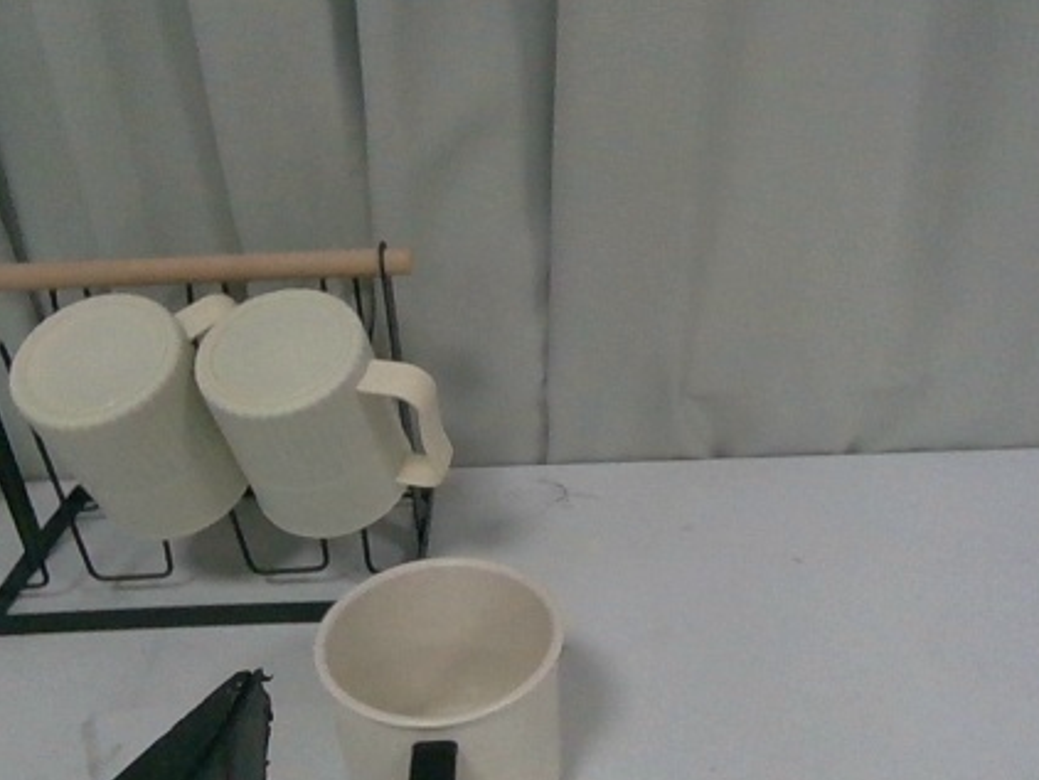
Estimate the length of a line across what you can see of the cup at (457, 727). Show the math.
Physical size ≈ 8.1 cm
Opposite edges: (344, 759), (558, 700)
Size in the image = √((558 - 344)² + (759 - 700)²) = 222 px
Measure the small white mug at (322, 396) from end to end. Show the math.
Physical size ≈ 11.8 cm
Opposite edges: (269, 292), (383, 516)
Size in the image = √((383 - 269)² + (516 - 292)²) = 251 px
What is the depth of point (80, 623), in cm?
50.5
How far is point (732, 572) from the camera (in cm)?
53.7
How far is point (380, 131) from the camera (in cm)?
48.1
